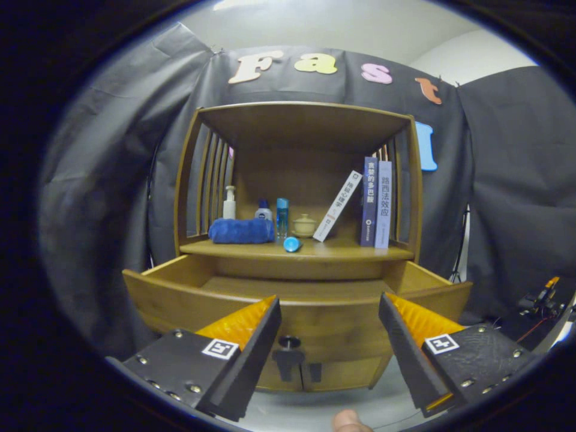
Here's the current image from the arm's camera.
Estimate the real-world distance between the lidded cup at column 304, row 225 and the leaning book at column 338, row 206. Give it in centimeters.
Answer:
14.0
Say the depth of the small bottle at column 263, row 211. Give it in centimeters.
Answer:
68.4
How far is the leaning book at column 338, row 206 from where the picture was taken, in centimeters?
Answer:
55.2
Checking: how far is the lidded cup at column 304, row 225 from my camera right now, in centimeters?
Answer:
63.3
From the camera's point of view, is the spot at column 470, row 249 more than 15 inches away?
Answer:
Yes
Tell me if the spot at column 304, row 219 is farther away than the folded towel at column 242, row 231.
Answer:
Yes
